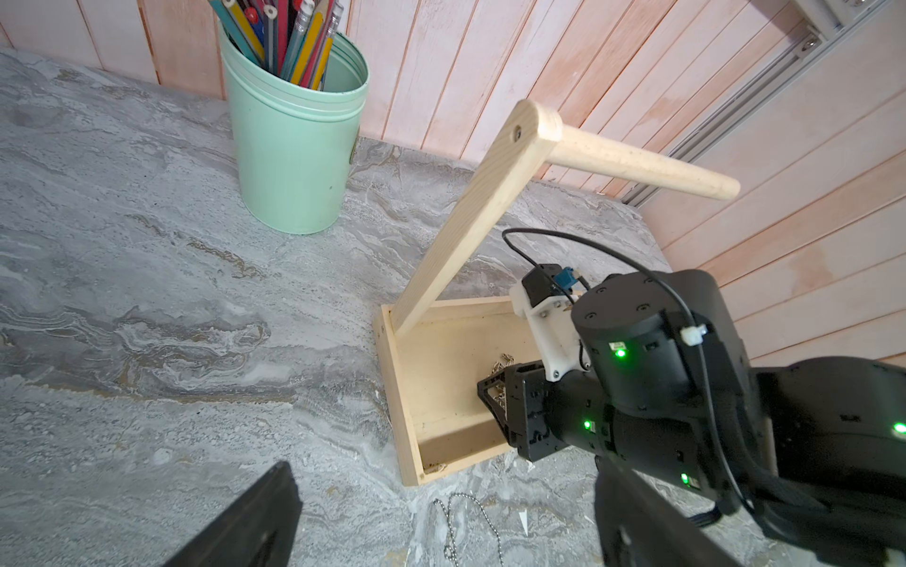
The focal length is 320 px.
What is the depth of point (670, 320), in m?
0.15
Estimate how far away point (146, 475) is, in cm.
21.4
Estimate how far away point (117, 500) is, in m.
0.20
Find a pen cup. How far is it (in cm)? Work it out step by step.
Position in the image: (294, 124)
Edge pixels: (232, 128), (356, 136)
Size in pixels = sqrt((356 - 232)^2 + (136 - 128)^2) = 124 px
Physical size: about 10.2 cm
Depth = focal length * physical size / size in pixels = 320 * 10.2 / 124 = 26.3 cm
